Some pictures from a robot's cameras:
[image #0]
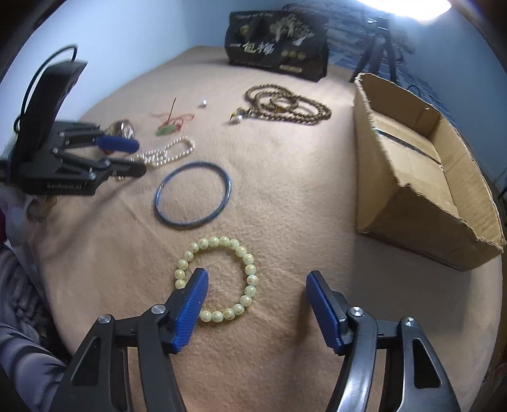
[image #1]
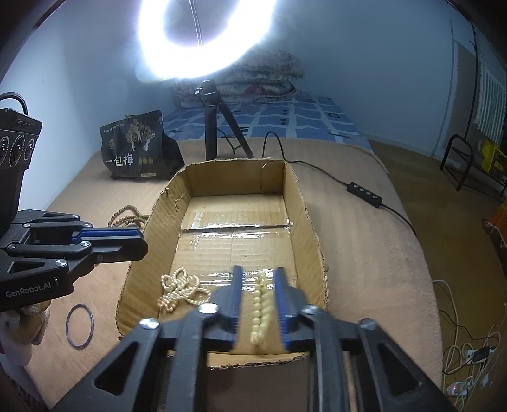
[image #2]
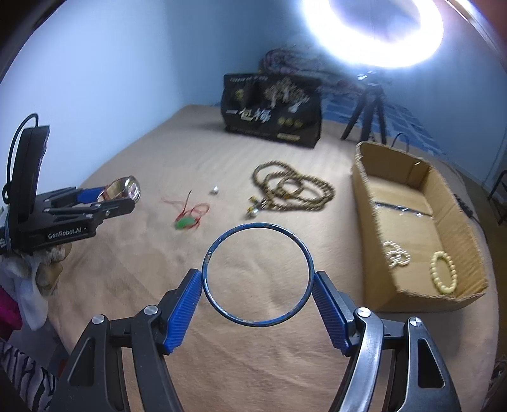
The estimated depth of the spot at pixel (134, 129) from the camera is 0.480 m.
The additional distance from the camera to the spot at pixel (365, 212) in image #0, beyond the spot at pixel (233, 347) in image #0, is 0.022 m.
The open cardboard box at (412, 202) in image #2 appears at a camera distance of 0.253 m.
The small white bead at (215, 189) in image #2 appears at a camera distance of 0.293 m.
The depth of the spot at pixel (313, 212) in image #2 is 0.256 m.
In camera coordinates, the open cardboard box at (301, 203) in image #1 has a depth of 0.219 m.
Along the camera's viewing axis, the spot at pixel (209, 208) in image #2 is 0.271 m out.
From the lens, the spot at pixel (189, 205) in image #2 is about 0.278 m away.
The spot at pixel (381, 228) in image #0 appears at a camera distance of 0.119 m.
